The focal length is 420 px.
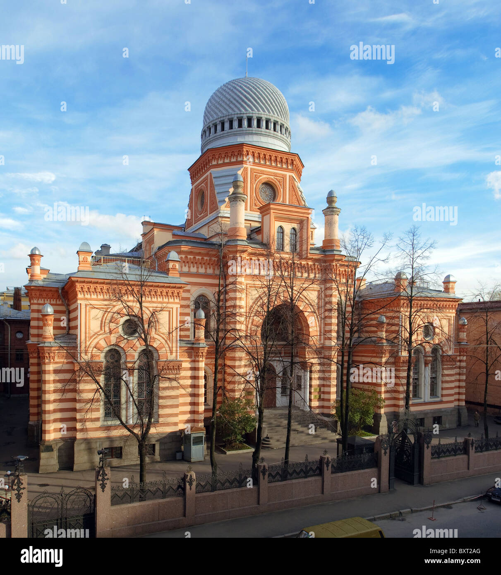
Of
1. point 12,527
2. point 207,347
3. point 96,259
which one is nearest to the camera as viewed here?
point 12,527

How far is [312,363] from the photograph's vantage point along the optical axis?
2152 cm

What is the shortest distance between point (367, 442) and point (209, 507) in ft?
29.4

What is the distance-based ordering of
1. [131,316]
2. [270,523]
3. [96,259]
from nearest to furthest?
1. [270,523]
2. [131,316]
3. [96,259]

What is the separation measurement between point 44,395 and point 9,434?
10.2 metres

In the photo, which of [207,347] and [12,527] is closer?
[12,527]

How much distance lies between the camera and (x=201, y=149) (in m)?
36.4

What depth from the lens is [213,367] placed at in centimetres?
2600

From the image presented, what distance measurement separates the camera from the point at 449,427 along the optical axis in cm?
3053

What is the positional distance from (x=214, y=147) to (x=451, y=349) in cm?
2357

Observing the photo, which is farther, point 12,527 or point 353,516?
point 353,516

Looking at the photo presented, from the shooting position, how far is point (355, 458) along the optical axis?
17625 mm

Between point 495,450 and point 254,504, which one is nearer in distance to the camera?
point 254,504

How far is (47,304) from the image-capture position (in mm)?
19938

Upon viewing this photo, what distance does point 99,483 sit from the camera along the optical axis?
1288 centimetres

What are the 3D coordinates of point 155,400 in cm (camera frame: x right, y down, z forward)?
(-496, 591, 2198)

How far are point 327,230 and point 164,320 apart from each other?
1316 cm

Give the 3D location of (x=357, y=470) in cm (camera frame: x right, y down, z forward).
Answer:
(444, 761, 1744)

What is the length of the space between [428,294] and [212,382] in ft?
54.4

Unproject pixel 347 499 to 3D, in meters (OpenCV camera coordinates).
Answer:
(3.90, 8.56, 16.91)

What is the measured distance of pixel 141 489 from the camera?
13867mm

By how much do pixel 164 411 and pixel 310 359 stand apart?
32.7 feet

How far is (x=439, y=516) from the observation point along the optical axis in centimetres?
1570
